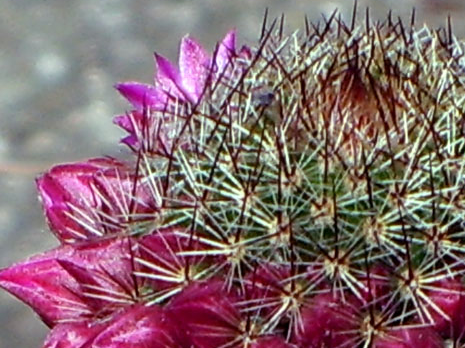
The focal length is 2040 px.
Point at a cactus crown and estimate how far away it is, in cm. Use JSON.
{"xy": [360, 176], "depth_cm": 23.1}
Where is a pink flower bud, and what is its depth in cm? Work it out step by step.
Location: (90, 198)
Opposite edges: (42, 205), (144, 191)
Apparent span = √((144 - 42)² + (205 - 191)²) = 103 px
Actual span ≈ 1.3 cm
Distance = focal length · actual span / apparent span = 2040 · 1.3 / 103 = 25.7 cm
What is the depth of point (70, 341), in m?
0.237
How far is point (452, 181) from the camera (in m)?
0.233
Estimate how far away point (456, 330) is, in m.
0.229
